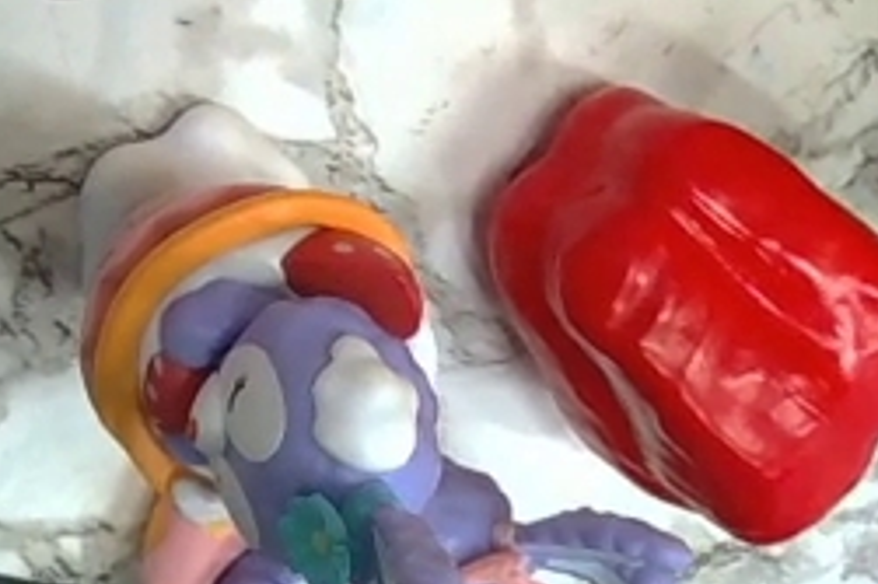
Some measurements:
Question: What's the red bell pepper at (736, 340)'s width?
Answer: About 0.088 metres

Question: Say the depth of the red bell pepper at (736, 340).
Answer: About 0.248 metres

